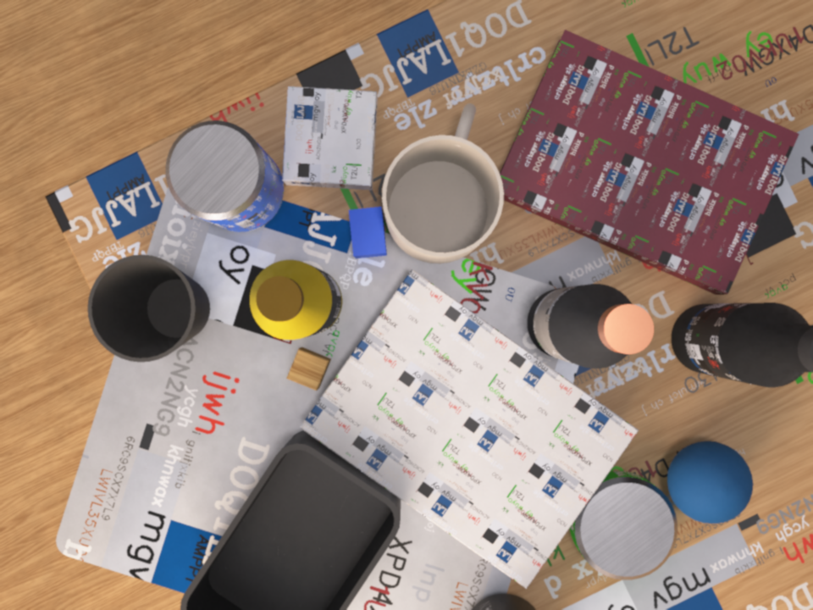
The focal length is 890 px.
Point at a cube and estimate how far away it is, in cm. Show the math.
Position in the image: (308, 368)
Edge pixels: (293, 362), (325, 375)
Apparent size = √((325 − 293)² + (375 − 362)²) = 35 px
Physical size ≈ 2.8 cm
Depth = focal length × physical size / apparent size = 890 × 2.8 / 35 = 71.2 cm
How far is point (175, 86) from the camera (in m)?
1.422
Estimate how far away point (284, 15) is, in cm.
142.3
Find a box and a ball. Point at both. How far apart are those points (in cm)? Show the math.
Box: at (469, 429), depth ≈ 70.8 cm
Ball: at (710, 482), depth ≈ 70.0 cm
Difference in the image plane ≈ 19.3 cm
Depth difference = 70.8 − 70.0 = 0.8 cm
Straight-line distance = √(difference in the image plane² + depth difference²) = √(19.3² + 0.8²) = 19.3 cm
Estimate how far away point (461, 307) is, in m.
0.709
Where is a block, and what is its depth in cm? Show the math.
Position in the image: (367, 232)
Edge pixels: (365, 209), (370, 257)
Apparent size = √((370 − 365)² + (257 − 209)²) = 48 px
Physical size ≈ 4.0 cm
Depth = focal length × physical size / apparent size = 890 × 4.0 / 48 = 74.2 cm
